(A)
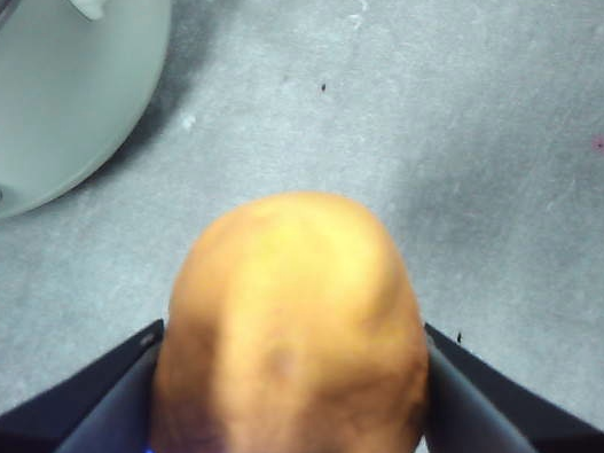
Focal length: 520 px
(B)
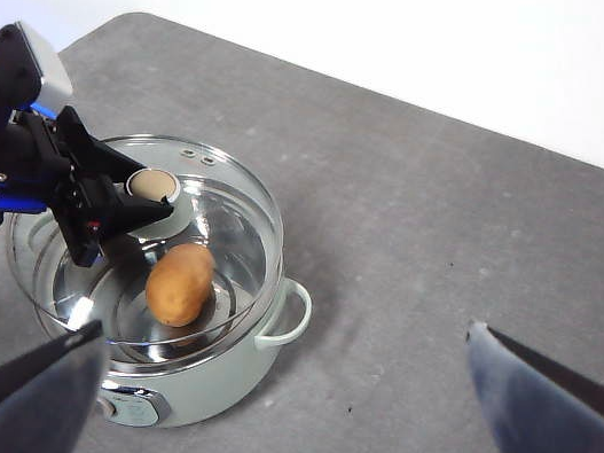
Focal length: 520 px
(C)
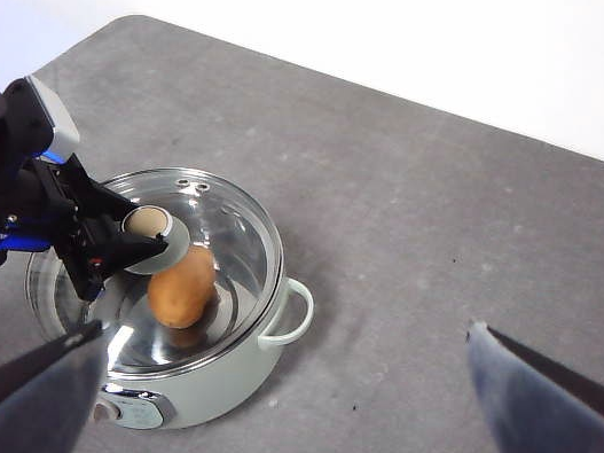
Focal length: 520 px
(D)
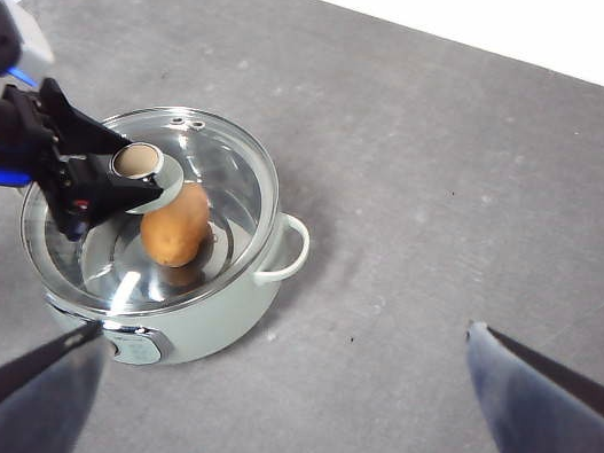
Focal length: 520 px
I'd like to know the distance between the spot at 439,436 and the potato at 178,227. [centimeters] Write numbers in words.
Thirty-two centimetres.
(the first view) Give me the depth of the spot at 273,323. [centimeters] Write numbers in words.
Nine centimetres.
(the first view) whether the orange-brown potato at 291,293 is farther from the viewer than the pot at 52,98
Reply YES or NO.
NO.
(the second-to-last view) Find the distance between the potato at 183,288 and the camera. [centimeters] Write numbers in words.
Fifty-two centimetres.
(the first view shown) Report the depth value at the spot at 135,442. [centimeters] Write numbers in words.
Eleven centimetres.
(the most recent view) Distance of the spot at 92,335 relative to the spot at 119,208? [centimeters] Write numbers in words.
Thirty-three centimetres.
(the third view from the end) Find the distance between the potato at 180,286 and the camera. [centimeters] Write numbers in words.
Fifty-two centimetres.
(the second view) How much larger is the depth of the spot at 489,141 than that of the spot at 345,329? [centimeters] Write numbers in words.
Twenty-two centimetres.
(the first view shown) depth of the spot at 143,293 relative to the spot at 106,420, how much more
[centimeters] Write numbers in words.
Twenty-two centimetres.
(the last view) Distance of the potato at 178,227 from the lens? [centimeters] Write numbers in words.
Fifty-one centimetres.
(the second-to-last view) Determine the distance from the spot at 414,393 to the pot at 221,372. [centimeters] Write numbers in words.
Twenty-two centimetres.
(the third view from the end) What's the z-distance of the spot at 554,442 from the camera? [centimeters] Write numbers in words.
Ten centimetres.
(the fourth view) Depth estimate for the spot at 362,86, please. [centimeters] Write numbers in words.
Seventy-seven centimetres.
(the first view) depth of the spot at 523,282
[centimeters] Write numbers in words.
Twenty-nine centimetres.
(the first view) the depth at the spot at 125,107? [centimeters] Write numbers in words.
Twenty-eight centimetres.
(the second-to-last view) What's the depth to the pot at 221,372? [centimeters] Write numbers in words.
Forty-six centimetres.
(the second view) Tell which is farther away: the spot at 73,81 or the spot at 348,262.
The spot at 73,81.
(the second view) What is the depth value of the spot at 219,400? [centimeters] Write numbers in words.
Fifty centimetres.
